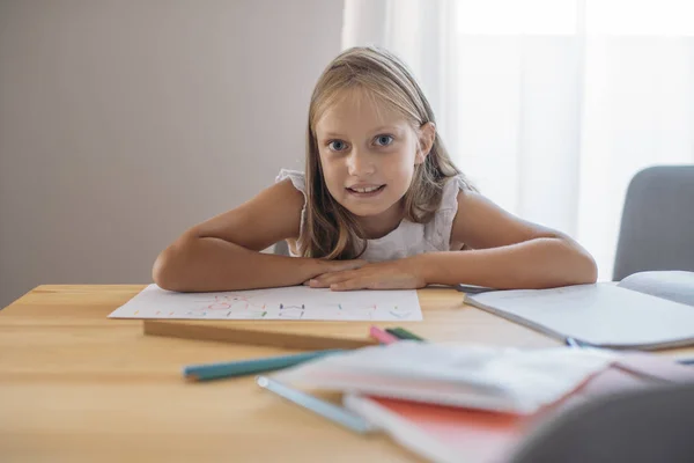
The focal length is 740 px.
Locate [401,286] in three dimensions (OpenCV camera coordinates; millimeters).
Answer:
(74, 74, 1000)

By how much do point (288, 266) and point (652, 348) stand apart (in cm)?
53

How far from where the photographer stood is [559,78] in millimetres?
2279

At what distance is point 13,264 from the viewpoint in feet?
7.43

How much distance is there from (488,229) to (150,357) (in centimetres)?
79

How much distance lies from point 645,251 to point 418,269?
0.58 meters

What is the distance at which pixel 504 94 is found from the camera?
7.54 feet

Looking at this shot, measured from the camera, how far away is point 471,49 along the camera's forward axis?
2.29 metres

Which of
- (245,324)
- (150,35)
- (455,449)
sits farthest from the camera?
(150,35)

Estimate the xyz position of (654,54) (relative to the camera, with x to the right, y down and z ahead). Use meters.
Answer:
(0.96, -0.55, 2.31)

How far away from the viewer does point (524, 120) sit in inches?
90.1

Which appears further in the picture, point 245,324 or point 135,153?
point 135,153

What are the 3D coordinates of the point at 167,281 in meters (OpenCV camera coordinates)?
(-0.25, 0.07, 1.01)

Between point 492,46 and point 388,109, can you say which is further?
point 492,46

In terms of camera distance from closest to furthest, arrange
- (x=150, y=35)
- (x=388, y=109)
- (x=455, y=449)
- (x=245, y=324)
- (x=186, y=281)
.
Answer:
(x=455, y=449) < (x=245, y=324) < (x=186, y=281) < (x=388, y=109) < (x=150, y=35)

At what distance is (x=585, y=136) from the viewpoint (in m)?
2.32

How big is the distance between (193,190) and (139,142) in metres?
0.22

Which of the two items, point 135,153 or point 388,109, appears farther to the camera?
point 135,153

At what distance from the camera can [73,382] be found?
0.57 meters

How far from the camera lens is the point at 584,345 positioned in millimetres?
663

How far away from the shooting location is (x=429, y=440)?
41 centimetres

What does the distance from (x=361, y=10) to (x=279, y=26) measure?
0.83 ft

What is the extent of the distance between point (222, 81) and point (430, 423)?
1.93m
